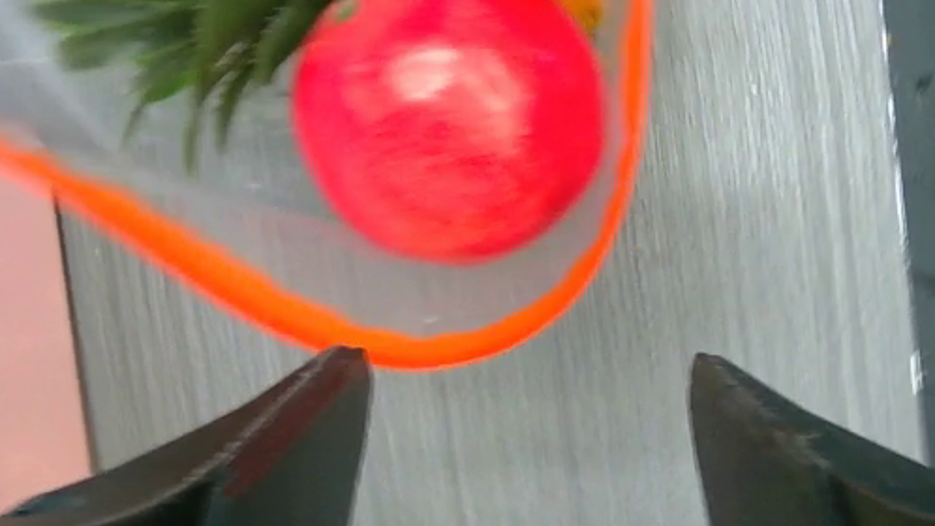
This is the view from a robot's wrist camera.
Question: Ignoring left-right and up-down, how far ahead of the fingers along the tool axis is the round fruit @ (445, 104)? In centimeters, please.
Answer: 4.6 cm

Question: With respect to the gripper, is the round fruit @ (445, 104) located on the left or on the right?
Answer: left

